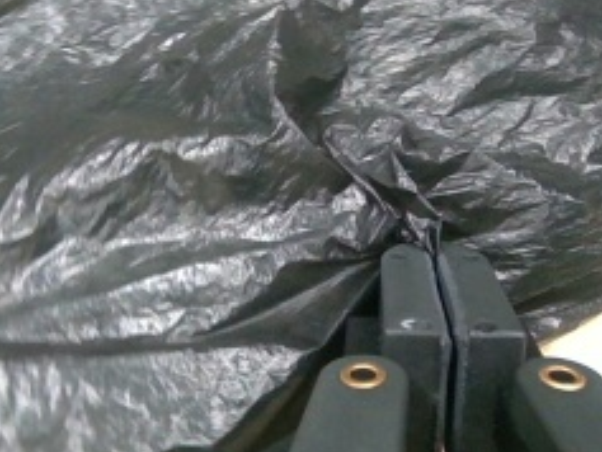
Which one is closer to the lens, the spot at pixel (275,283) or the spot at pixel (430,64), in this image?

the spot at pixel (275,283)

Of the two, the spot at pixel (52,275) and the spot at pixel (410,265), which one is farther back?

the spot at pixel (52,275)

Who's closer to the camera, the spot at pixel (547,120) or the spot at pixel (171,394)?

the spot at pixel (171,394)

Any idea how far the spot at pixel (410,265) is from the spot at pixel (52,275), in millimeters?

79 mm

